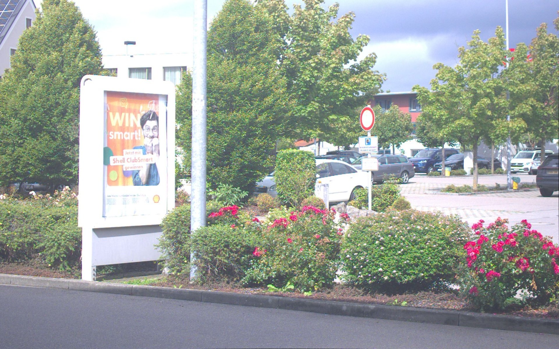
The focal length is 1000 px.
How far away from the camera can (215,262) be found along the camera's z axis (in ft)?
37.9

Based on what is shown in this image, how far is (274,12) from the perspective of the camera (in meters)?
27.6

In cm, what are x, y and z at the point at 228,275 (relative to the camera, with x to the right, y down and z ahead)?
(-58, 123, 1176)

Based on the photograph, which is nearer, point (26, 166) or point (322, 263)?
point (322, 263)

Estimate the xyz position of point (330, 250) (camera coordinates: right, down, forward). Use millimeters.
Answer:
(575, 854, 10792)

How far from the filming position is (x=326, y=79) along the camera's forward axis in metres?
29.5

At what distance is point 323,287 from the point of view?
422 inches

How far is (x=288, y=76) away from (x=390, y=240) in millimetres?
19851

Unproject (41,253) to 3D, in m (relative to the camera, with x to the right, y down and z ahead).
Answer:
(-3.27, 1.14, 13.83)

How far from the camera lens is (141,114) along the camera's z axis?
44.3 ft

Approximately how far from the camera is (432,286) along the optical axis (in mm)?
10651

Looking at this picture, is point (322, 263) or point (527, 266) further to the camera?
point (322, 263)

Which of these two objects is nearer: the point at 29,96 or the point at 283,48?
the point at 283,48

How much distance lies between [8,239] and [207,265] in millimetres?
3424

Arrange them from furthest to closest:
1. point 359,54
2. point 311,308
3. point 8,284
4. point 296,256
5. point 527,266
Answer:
1. point 359,54
2. point 8,284
3. point 296,256
4. point 311,308
5. point 527,266

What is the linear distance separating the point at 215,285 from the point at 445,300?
279cm

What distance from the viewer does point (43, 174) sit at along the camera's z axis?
32468mm

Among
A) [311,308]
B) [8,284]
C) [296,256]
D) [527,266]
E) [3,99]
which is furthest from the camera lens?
[3,99]

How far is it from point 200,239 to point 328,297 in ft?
6.19

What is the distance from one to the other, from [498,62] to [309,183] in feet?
51.4

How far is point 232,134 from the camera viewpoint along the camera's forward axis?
2733 centimetres

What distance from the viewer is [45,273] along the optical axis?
1349 cm

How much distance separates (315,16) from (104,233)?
1857cm
